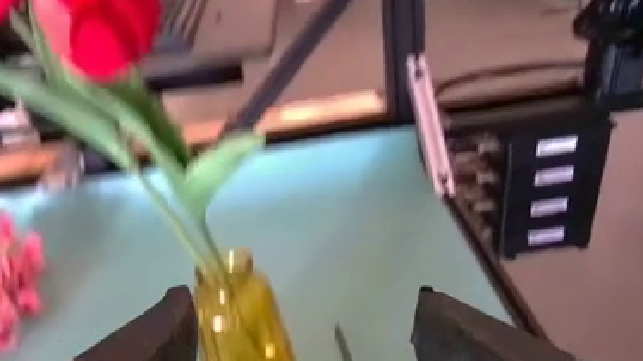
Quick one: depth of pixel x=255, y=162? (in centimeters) 65.9 centimeters
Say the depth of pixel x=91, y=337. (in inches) 17.3 inches
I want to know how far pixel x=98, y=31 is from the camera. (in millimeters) 148 millimeters
